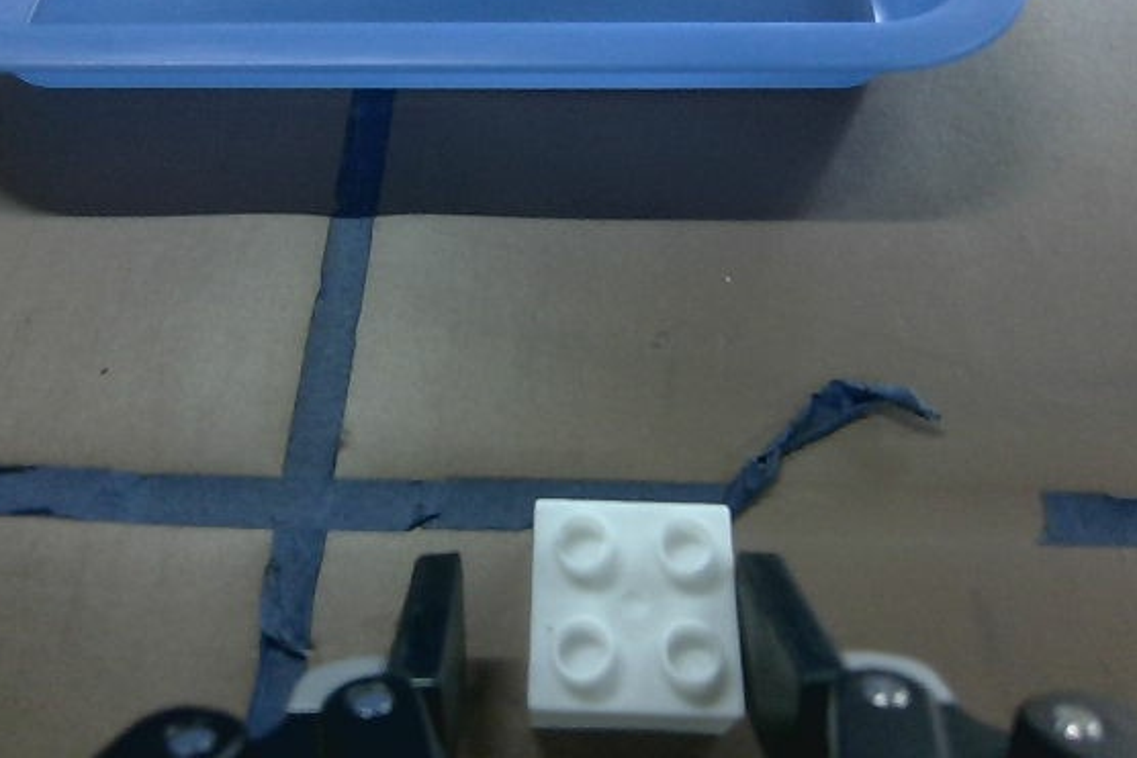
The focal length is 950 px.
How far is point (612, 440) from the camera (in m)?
0.18
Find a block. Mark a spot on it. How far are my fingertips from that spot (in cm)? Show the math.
Where the fingertips would meet: at (597, 609), depth: about 16.0 cm
Block: at (634, 650), depth: about 14.3 cm
Forward = object depth - fingertip depth = 14.3 - 16.0 = -1.7 cm
Right of the fingertips: about 0.4 cm
Down from the fingertips: about 0.0 cm
Total distance = sqrt(forward^2 + right^2 + down^2) = sqrt((-1.7)^2 + 0.4^2 + 0.0^2) = 1.7 cm
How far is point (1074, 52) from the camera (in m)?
0.24
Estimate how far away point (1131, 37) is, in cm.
23.9
